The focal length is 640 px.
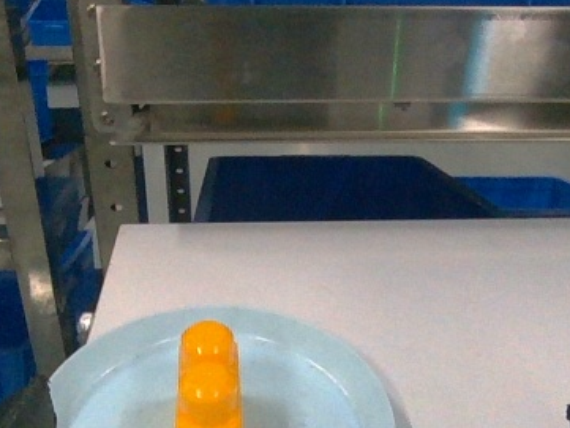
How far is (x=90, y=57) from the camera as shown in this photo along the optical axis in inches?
22.47

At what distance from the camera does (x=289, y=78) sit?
0.48 metres

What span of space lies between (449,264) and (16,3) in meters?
0.45

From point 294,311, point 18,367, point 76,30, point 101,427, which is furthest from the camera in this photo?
point 18,367

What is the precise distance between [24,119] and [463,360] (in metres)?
0.43

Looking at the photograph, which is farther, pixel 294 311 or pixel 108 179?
pixel 108 179

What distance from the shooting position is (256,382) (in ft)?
1.18

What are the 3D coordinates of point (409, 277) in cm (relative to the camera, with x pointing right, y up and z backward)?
(9.3, -4.8, -48.2)

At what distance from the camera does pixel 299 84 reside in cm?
47.8

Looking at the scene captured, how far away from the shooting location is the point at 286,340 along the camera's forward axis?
1.266 ft

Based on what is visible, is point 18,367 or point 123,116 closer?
point 123,116

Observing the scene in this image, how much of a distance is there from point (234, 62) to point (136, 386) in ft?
0.80

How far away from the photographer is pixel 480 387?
37.1cm

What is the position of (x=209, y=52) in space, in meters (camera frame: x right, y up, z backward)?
(-0.055, 0.115, -0.464)

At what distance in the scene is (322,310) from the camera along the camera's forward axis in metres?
0.43

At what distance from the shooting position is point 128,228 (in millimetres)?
528

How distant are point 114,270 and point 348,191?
600 mm

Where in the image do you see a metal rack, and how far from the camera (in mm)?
(7, 111), 572 mm
